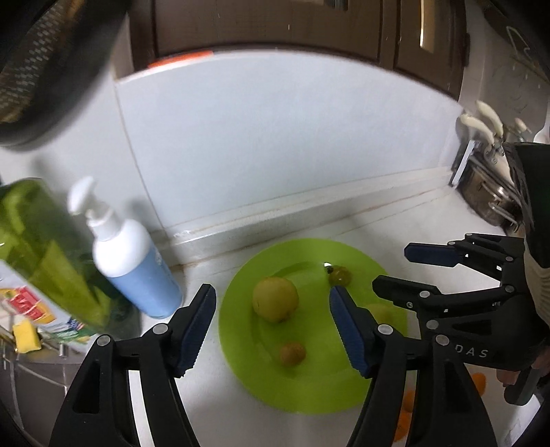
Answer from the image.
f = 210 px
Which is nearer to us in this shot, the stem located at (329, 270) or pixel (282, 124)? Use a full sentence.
Of the stem located at (329, 270) and pixel (282, 124), the shallower in depth is pixel (282, 124).
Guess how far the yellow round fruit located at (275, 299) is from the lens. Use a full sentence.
Measured from the camera, the yellow round fruit located at (275, 299) is 200 millimetres away.
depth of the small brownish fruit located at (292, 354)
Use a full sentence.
The small brownish fruit located at (292, 354) appears at a camera distance of 179 millimetres.
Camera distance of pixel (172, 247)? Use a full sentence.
The camera is separated from pixel (172, 247) by 254 millimetres.
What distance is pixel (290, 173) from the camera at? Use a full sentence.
The camera is separated from pixel (290, 173) by 263 millimetres.
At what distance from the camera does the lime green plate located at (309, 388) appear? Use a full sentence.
The image puts the lime green plate located at (309, 388) at a depth of 165 millimetres.
